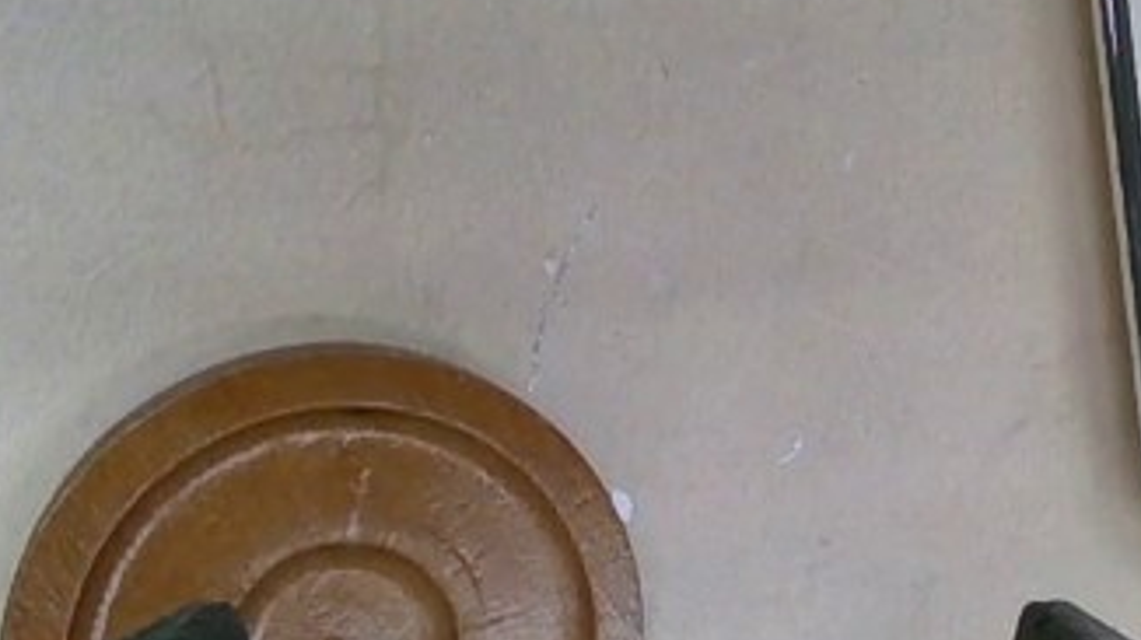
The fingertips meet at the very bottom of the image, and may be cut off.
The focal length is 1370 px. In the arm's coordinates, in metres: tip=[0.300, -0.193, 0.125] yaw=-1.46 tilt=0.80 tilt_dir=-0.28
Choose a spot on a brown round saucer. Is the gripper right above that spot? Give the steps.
Brown round saucer: pixel (421, 557)
Spot straight below the gripper: (439, 484)
Offset right in the image ~ -0.002 m
Offset up in the image ~ -0.013 m
Image right, in the arm's axes = (cos(yaw), sin(yaw)) = (cos(-1.46), sin(-1.46)) = (0.111, -0.994)
Image up, in the arm's axes = (-sin(yaw), cos(yaw)) = (0.994, 0.111)
Move = offset right * image right + offset up * image up = -0.002 * (0.111, -0.994) + (-0.013) * (0.994, 0.111) = (-0.013, 0.001) m
New position = tip + move = (0.300, -0.193) + (-0.013, 0.001) = (0.287, -0.192) m
Distance to move = sqrt((-0.013)**2 + 0.001**2) = 0.013 m
Lined up (within 0.02 m)? 0.013 < 0.02, so yes
